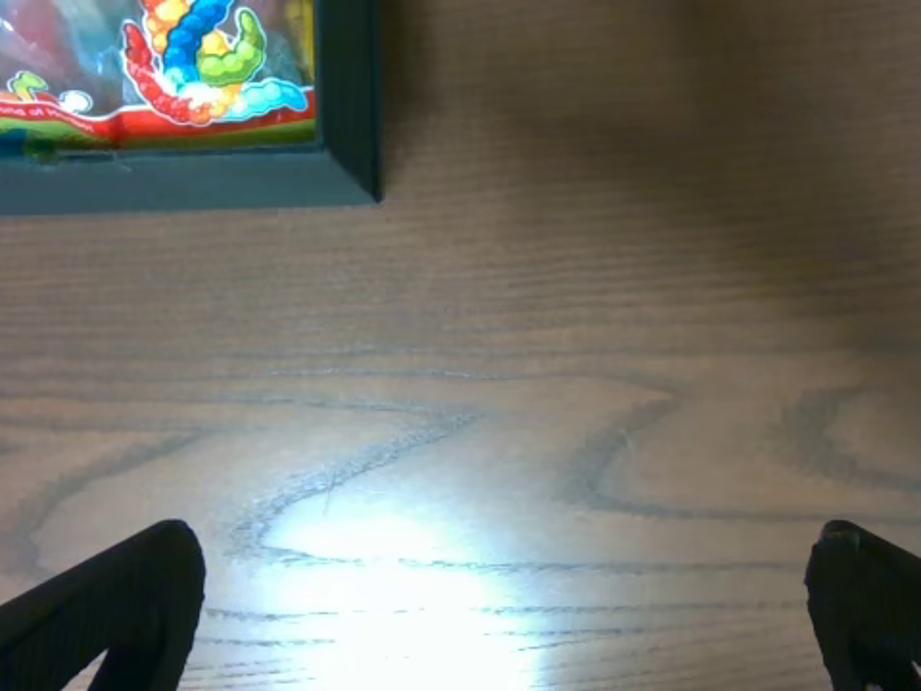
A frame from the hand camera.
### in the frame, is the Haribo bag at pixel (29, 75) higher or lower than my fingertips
higher

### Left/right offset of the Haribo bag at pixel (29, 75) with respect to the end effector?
135 millimeters left

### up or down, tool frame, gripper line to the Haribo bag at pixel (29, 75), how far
67 millimeters up

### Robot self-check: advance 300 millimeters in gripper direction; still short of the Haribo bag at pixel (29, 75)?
no

